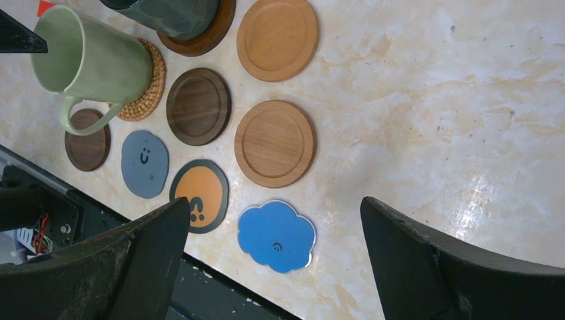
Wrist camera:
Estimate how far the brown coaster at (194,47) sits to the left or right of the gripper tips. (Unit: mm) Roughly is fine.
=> left by 96 millimeters
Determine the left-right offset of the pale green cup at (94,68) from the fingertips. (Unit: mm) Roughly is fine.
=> left by 183 millimeters
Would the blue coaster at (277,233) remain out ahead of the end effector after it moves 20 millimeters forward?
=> yes
